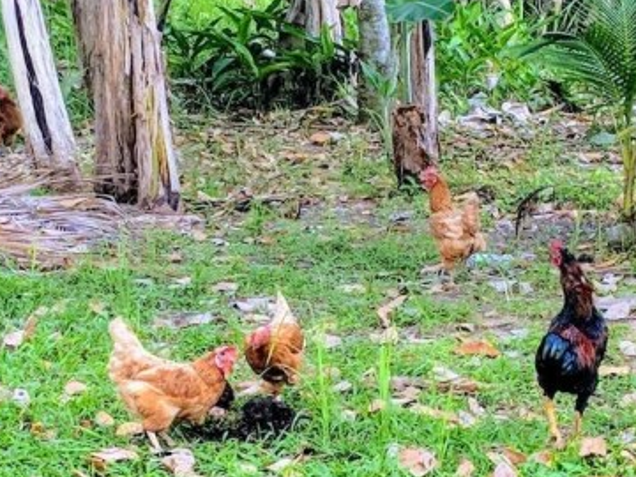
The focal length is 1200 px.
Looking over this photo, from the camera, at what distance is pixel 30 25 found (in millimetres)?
6697

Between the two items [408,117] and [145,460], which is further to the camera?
[408,117]

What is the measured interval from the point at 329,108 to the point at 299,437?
6476mm

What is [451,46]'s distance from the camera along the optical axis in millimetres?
10804

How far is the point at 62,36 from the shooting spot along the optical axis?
34.1ft

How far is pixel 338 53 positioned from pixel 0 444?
280 inches

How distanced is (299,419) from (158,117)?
3386 mm

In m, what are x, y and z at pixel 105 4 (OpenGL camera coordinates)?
(-1.13, 1.24, -6.52)

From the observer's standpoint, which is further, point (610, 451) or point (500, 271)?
point (500, 271)

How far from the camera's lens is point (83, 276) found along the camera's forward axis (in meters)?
5.35

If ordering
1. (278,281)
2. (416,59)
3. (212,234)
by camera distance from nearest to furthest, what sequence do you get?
(278,281) → (212,234) → (416,59)

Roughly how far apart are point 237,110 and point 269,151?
4.75 ft

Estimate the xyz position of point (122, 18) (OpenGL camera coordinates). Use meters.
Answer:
(-1.04, 1.17, -6.53)

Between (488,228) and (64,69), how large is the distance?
448 cm

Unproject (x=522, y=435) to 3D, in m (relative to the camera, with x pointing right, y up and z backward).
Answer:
(0.62, -0.60, -3.58)

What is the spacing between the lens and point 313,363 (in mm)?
4243

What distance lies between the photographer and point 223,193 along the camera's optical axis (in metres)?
7.44

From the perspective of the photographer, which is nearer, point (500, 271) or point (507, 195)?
point (500, 271)

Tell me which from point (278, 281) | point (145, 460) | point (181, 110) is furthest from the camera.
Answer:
point (181, 110)

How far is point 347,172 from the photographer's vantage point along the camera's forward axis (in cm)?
803

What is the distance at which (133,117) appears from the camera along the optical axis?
6.70 metres

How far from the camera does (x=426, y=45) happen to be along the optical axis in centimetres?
776

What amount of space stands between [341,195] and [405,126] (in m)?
0.60
